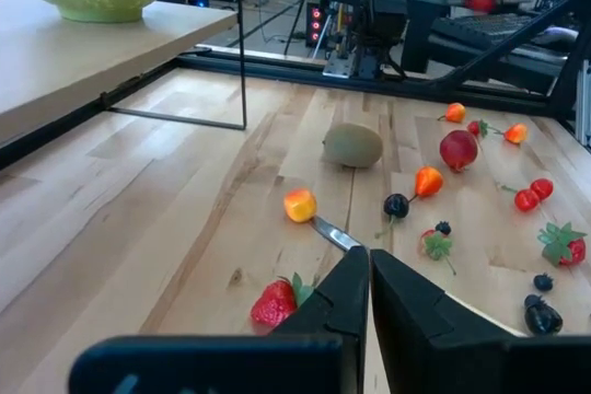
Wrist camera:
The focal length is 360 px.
**Okay, the strawberry near (564, 241) versus the kiwi: which one's closer to the camera? Answer in JSON.**
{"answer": "strawberry"}

**Looking at this photo, what's the depth of the knife blade? Report lengths in centimetres. Answer in JSON.**
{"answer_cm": 33.0}

**Tell me the distance between the strawberry near (564, 241) and the kiwi near (351, 141). Report lengths in centimetres. Answer in JSON.**
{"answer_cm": 23.7}

**open gripper how much for the kiwi? Report lengths in centimetres. Answer in JSON.**
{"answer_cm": 7.0}

